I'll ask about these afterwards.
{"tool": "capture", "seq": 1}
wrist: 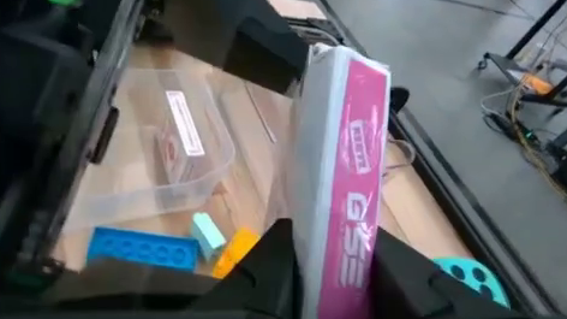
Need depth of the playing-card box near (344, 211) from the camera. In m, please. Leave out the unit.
0.08
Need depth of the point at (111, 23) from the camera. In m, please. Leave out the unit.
0.11
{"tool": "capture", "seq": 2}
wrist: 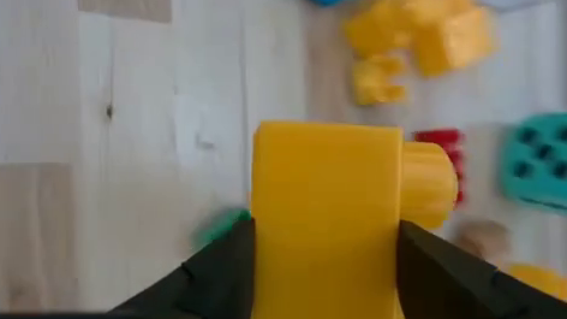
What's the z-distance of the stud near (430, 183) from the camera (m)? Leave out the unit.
0.11
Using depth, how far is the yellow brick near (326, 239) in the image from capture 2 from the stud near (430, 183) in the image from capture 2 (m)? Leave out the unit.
0.03
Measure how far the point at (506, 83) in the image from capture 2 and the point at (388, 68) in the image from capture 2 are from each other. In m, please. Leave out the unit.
0.18
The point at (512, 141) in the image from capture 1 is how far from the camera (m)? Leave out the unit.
2.77
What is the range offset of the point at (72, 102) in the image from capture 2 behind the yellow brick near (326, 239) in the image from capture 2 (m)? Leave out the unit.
0.09
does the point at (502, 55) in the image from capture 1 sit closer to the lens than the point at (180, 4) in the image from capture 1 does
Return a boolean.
false
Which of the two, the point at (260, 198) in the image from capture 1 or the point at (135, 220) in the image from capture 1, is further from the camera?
point at (260, 198) in the image from capture 1
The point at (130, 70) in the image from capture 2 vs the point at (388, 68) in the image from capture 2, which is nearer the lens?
point at (130, 70) in the image from capture 2
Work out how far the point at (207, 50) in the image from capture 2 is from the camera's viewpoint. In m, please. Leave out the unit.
0.23
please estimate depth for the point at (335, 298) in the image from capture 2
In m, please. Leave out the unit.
0.10
